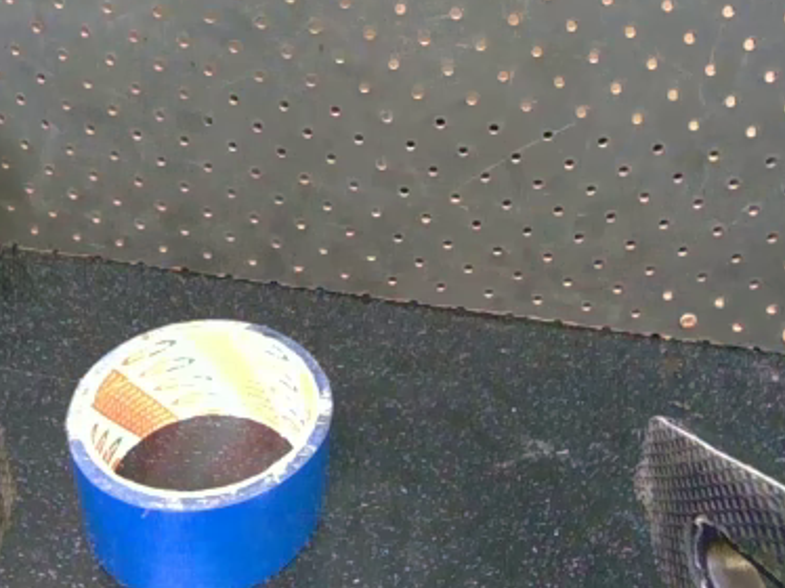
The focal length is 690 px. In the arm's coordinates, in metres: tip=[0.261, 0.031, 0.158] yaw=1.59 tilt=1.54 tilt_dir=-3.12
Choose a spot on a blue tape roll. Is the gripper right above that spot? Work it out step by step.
Blue tape roll: pixel (202, 452)
Spot straight below the gripper: below the image
Offset right in the image ≈ -0.043 m
Offset up in the image ≈ 0.123 m
Image right, in the arm's axes = (cos(yaw), sin(yaw)) = (cos(1.59), sin(1.59)) = (-0.019, 1.000)
Image up, in the arm's axes = (-sin(yaw), cos(yaw)) = (-1.000, -0.019)
Move = offset right * image right + offset up * image up = -0.043 * (-0.019, 1.000) + 0.123 * (-1.000, -0.019) = (-0.122, -0.045) m
Goal = tip + move = (0.261, 0.031) + (-0.122, -0.045) = (0.139, -0.014) m
Length of the move = sqrt((-0.122)^2 + (-0.045)^2) = 0.130 m
Lined up (within 0.02 m)? 0.130 >= 0.02, so no
